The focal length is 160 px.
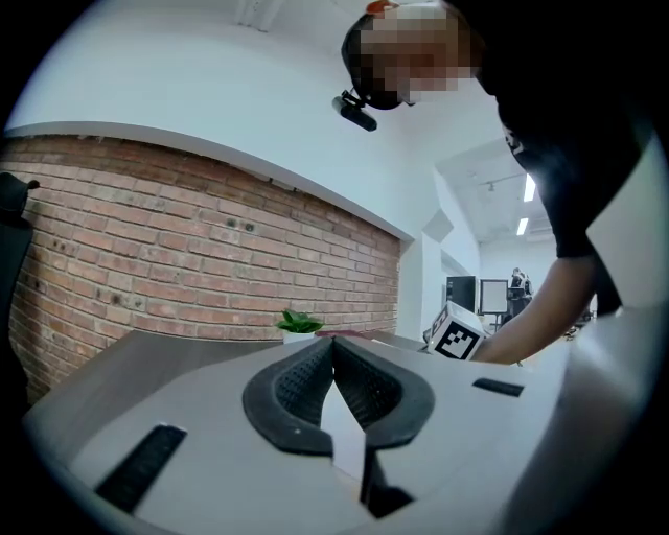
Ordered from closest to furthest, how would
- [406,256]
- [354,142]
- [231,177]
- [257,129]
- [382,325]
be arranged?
[257,129] < [231,177] < [354,142] < [382,325] < [406,256]

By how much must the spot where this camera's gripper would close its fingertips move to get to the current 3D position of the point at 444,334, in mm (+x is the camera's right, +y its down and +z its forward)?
(156, 52, 82)

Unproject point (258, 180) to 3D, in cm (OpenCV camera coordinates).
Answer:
(-32.8, -36.8, 61.0)

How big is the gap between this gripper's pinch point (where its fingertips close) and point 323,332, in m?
0.638

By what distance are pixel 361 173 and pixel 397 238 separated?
24.92 inches

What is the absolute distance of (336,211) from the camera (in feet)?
2.814

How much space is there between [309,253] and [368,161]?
67.9 centimetres

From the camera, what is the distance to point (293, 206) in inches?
27.78

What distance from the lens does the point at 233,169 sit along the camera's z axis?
0.544m

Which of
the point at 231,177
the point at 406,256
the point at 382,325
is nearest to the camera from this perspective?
the point at 231,177

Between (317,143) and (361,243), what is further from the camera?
(361,243)

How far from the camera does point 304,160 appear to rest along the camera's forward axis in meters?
0.597

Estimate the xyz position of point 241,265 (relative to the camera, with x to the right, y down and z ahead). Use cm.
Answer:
(-35.2, 0.9, 56.0)

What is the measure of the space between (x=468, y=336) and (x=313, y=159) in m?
0.778

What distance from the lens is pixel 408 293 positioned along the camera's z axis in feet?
3.614

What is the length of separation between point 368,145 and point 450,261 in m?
1.743

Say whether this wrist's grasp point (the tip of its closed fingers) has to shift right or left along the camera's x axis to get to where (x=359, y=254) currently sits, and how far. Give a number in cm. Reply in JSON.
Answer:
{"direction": "right", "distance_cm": 14.7}

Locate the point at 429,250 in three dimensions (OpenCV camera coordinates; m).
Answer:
(0.756, -0.105, 1.131)

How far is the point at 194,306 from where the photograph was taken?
0.443 meters

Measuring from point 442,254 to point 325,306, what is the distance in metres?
1.516

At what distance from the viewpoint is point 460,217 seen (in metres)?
2.457

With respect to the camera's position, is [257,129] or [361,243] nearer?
[257,129]

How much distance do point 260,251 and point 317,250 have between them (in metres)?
0.269

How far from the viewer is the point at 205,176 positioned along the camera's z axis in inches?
18.75

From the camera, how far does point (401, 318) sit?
3.608 feet

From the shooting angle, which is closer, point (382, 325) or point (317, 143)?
point (317, 143)

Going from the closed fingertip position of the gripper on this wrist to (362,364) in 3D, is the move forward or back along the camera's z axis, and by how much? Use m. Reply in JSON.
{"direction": "back", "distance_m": 0.037}
